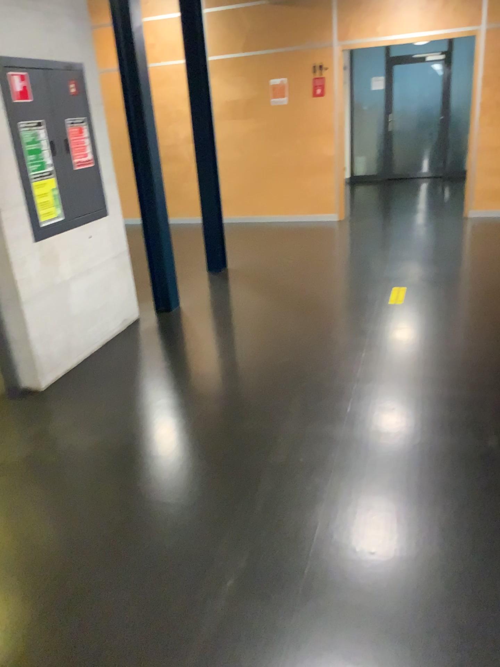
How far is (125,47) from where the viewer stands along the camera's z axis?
3.75 metres

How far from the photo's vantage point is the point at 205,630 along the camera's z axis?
65.2 inches

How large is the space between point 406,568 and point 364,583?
0.16 meters

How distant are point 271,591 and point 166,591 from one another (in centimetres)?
34

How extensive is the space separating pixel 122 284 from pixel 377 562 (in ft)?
9.41

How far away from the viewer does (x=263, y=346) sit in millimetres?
3598

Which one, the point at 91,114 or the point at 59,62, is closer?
the point at 59,62

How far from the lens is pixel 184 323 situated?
4.11 metres

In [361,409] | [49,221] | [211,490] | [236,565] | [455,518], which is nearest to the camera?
[236,565]

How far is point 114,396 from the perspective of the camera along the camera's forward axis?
10.3ft

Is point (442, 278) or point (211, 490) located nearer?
point (211, 490)

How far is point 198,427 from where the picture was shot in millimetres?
2746

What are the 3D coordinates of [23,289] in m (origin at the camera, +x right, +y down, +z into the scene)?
(-1.25, -0.21, 3.05)

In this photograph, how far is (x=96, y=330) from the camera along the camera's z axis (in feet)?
12.5

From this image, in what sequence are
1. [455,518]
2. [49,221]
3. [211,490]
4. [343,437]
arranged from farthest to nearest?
[49,221], [343,437], [211,490], [455,518]

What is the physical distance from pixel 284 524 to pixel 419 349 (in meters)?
1.71

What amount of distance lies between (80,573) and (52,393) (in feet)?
4.96

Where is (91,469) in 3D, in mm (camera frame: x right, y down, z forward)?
(-713, 645, 2484)

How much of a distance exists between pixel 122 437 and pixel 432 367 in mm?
1750

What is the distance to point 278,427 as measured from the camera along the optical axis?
2.69 m

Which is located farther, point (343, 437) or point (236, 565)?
point (343, 437)

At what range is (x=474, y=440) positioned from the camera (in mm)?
2461

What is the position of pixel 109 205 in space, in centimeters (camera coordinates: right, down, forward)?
(-99, -85, 390)
